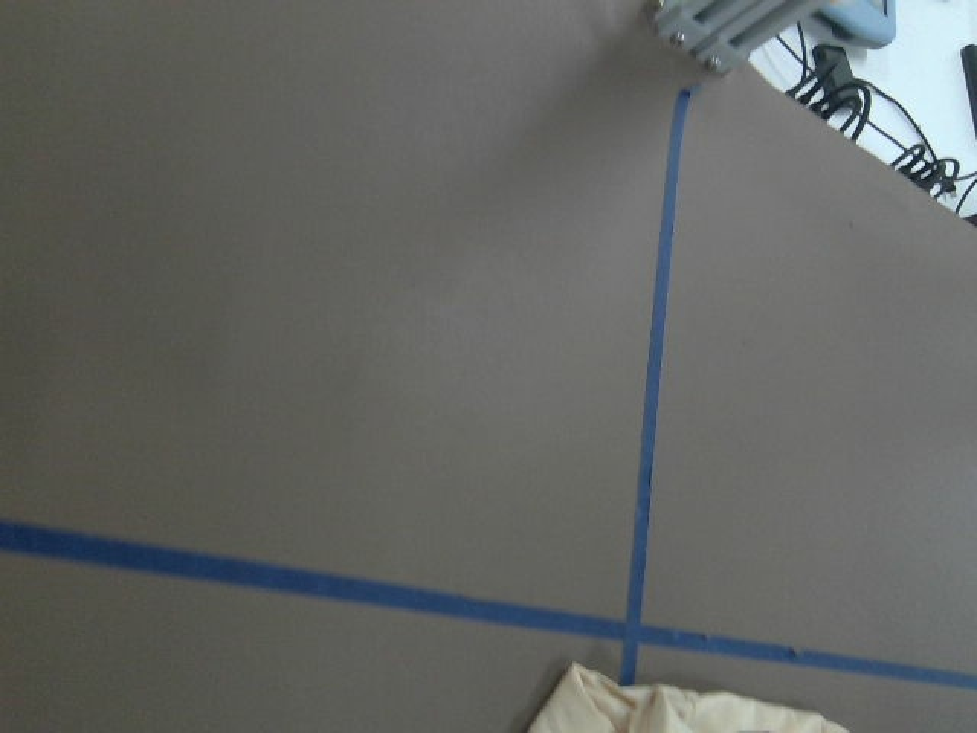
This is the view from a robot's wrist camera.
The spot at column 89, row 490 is 0 millimeters above the table.
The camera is 290 millimeters above the table.
